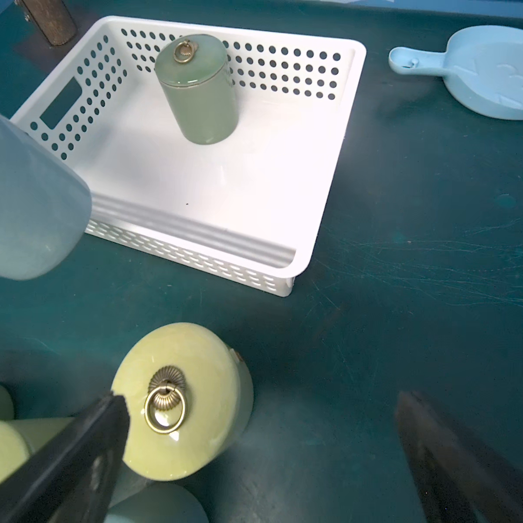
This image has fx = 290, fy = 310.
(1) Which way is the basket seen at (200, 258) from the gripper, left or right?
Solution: Left.
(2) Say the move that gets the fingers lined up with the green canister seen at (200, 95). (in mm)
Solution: Left by 63 mm and up by 86 mm.
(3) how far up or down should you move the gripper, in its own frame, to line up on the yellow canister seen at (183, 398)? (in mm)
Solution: Down by 61 mm.
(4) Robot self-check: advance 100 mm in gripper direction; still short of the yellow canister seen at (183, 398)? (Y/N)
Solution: N.
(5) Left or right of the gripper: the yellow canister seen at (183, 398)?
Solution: Left.
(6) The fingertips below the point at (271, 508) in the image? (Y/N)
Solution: N.
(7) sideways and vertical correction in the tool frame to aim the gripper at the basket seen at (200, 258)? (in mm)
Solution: Left by 52 mm and down by 36 mm.
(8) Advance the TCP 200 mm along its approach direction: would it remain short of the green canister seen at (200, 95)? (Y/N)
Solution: Y.
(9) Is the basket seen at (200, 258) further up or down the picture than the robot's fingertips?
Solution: Up.
